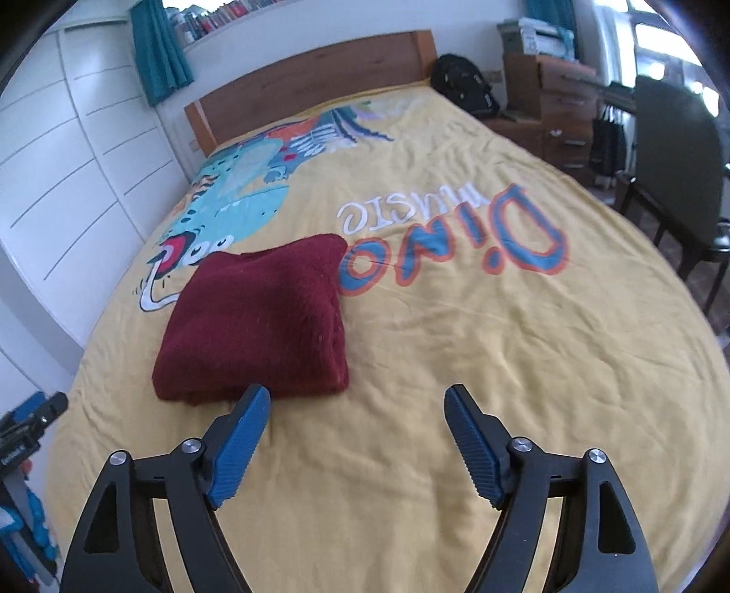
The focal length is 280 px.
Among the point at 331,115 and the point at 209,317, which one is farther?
the point at 331,115

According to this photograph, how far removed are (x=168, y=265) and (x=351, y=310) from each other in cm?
56.3

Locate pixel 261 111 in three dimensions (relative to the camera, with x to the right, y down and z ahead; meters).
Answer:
(-0.590, -1.207, 1.303)

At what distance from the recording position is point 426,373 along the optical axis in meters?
0.260

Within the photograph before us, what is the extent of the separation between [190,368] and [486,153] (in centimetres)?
79.6

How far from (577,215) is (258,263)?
1.721 feet

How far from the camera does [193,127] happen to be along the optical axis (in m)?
1.305

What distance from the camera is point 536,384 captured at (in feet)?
0.711

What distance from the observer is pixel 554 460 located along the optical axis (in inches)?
2.37

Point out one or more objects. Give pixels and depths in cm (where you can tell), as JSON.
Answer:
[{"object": "bedspread", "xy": [502, 342], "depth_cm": 25.6}, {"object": "dark chair", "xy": [675, 151]}, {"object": "black backpack", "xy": [461, 82], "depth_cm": 105.8}]

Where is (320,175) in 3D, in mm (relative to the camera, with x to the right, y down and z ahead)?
(-105, -366, 694)

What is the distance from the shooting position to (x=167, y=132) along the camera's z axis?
133.1 cm

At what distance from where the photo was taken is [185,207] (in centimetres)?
96.9

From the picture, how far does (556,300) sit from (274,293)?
0.316 metres

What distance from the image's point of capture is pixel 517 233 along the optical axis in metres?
0.358

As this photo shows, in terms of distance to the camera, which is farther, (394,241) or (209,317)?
(394,241)

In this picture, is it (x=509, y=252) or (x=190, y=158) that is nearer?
(x=509, y=252)

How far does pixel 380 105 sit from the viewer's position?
42.00 inches
